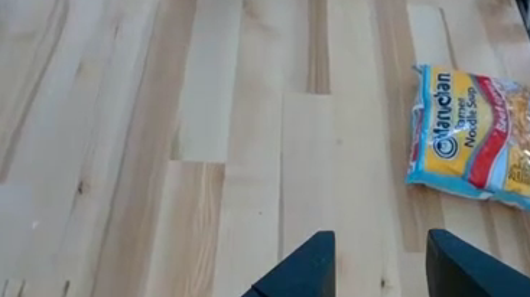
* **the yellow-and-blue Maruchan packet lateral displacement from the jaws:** right: 0.099 m
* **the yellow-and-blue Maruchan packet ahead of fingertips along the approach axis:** 0.260 m
